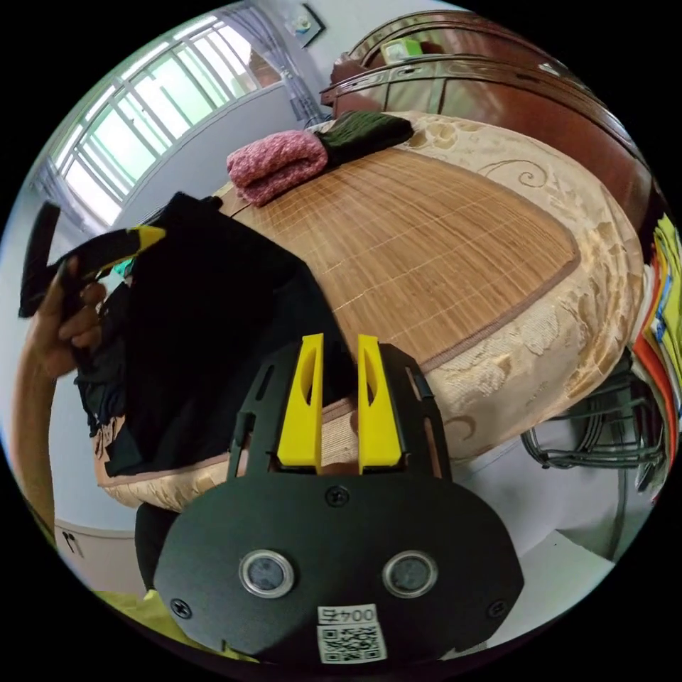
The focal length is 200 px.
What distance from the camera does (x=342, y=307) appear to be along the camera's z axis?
0.26m

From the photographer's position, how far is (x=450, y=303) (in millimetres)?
210

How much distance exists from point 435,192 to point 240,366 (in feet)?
1.58

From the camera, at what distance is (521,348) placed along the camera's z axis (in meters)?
0.16

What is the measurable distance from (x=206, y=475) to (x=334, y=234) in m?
0.47

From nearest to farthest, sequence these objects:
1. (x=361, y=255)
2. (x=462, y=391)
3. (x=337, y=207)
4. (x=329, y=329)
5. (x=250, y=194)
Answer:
(x=462, y=391)
(x=329, y=329)
(x=361, y=255)
(x=337, y=207)
(x=250, y=194)

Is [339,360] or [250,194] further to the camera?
[250,194]

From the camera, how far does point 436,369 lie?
186mm

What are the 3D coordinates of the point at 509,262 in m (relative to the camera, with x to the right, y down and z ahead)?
(0.227, -0.111, 0.199)

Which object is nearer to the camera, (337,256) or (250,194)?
(337,256)

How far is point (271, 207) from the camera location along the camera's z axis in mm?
517

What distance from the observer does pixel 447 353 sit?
0.620 ft

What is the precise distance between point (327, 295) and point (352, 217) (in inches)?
7.91

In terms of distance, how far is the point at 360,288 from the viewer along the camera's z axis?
26.1 centimetres

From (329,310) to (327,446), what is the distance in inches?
6.50

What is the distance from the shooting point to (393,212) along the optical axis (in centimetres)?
31.6

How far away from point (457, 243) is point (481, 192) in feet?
0.62

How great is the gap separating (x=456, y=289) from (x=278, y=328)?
0.800 feet

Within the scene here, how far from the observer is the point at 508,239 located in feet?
0.69

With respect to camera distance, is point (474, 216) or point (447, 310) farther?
point (474, 216)

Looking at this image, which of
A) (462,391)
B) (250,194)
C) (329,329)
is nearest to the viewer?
(462,391)

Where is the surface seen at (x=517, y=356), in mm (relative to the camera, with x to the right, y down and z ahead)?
(184, 13, 160)

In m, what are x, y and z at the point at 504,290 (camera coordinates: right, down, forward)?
(0.199, -0.067, 0.191)
